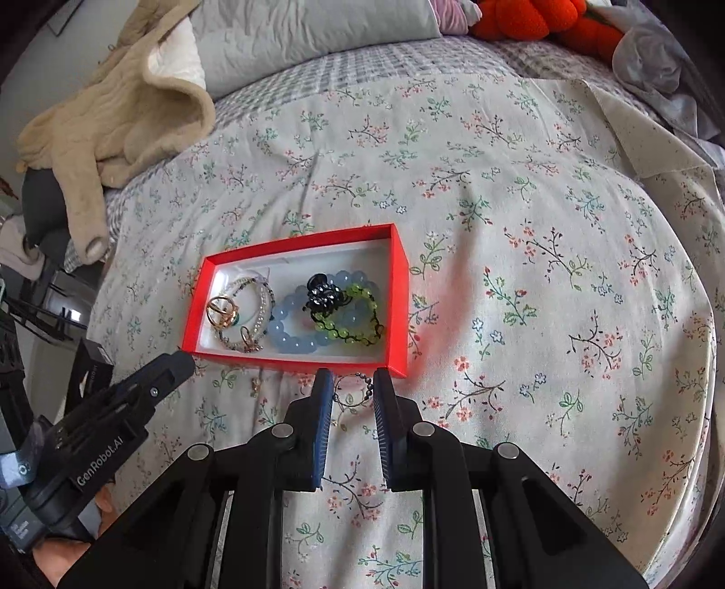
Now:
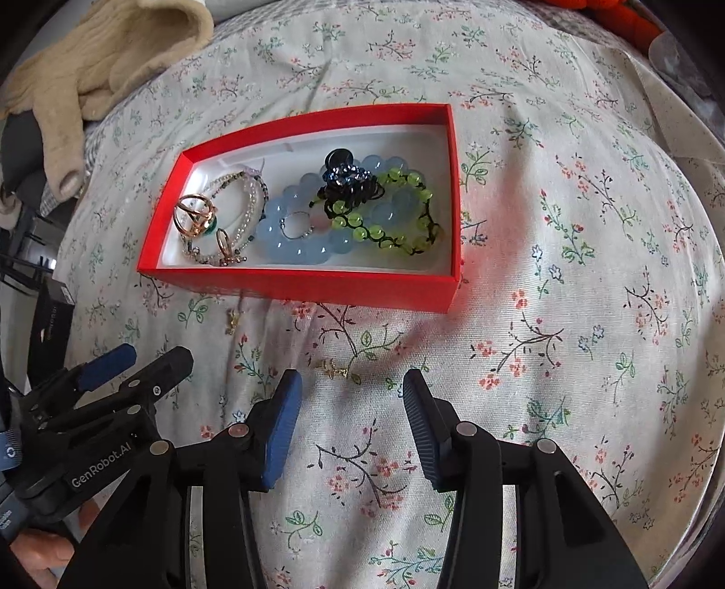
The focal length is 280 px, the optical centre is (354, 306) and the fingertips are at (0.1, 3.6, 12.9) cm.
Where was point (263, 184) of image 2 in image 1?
[270, 290]
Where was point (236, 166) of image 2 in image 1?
[249, 272]
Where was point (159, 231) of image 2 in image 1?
[195, 321]
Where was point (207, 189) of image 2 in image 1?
[229, 288]
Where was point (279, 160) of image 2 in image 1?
[280, 269]
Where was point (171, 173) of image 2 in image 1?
[200, 273]
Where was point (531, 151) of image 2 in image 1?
[479, 231]
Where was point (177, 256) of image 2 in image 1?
[211, 341]
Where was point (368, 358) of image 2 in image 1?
[351, 413]
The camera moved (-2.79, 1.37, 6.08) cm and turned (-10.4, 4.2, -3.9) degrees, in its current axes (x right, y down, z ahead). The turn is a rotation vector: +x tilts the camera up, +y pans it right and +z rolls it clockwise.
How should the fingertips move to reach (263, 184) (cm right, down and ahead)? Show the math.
In image 1: (270, 290)
Lens distortion: too large to triangulate
Depth ≈ 14.2 cm
Right of the camera ≈ -5.2 cm
Down from the camera ≈ -6.9 cm
Offset = (right, down, depth) - fingertips = (-5.2, -6.9, 14.2) - (0.1, 3.6, 12.9) = (-5.3, -10.5, 1.3) cm
Would closing now pinch that exact spot? no
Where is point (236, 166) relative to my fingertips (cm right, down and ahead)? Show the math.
In image 1: (249, 272)
Lens distortion: too large to triangulate
Depth ≈ 15.3 cm
Right of the camera ≈ -7.7 cm
Down from the camera ≈ -9.1 cm
Offset = (right, down, depth) - fingertips = (-7.7, -9.1, 15.3) - (0.1, 3.6, 12.9) = (-7.8, -12.7, 2.4) cm
Would closing now pinch that exact spot? no
